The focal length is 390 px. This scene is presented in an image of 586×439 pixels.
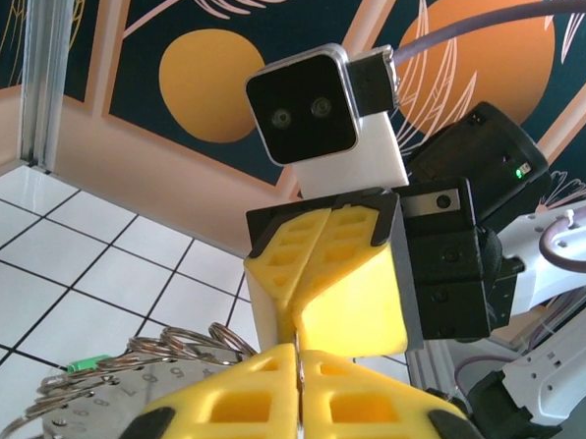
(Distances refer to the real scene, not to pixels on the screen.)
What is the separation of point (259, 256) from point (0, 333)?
0.413 metres

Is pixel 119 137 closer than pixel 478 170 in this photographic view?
No

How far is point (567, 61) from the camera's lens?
556mm

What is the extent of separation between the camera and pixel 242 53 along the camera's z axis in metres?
0.594

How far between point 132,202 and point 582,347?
0.709 metres

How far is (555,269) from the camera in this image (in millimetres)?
271

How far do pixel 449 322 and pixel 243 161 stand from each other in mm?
558

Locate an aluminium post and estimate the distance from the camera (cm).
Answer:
(43, 77), 61.3 cm

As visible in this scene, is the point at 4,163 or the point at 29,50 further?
the point at 4,163

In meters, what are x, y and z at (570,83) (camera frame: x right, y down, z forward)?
(0.410, -0.200, 0.570)

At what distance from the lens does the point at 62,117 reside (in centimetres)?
66.7

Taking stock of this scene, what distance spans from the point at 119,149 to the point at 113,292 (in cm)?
29.3

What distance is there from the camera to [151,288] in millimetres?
537

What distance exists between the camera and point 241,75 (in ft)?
2.001

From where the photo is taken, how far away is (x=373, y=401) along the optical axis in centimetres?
7.1

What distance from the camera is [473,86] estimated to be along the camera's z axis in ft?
1.919

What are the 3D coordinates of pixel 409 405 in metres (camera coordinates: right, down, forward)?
(0.020, 0.031, 0.065)

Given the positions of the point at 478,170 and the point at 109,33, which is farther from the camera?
the point at 109,33
